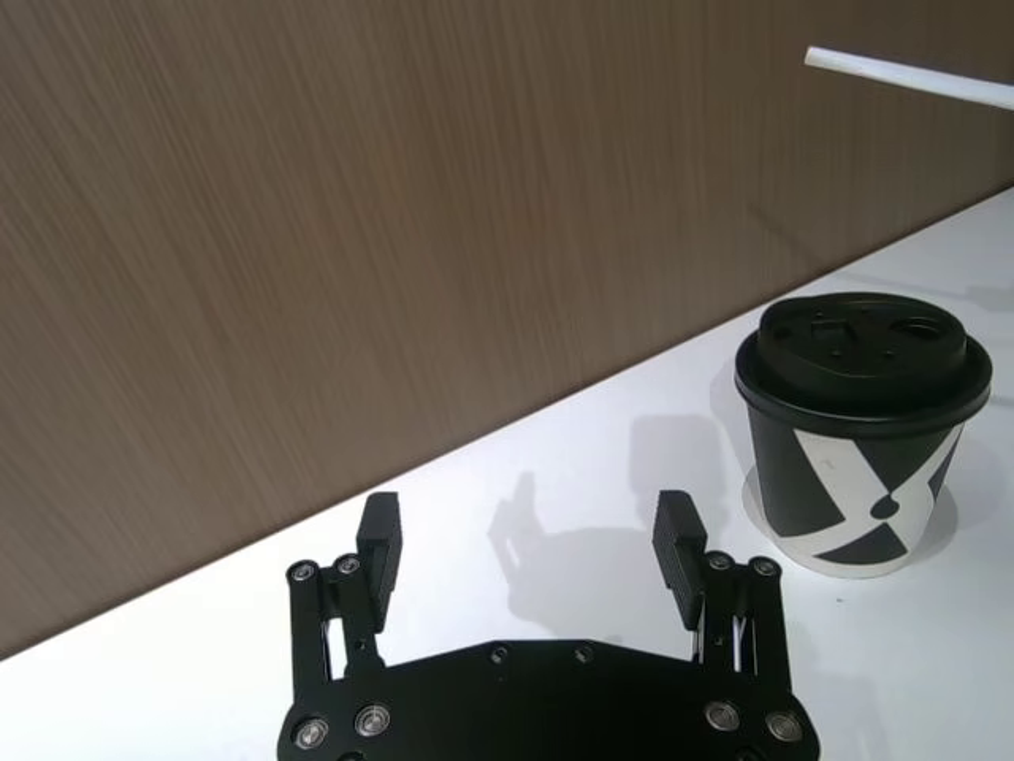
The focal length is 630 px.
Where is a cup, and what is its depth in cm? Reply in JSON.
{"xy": [859, 436], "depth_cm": 21.7}
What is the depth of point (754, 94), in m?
0.426
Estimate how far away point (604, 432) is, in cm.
39.6
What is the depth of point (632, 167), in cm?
40.4
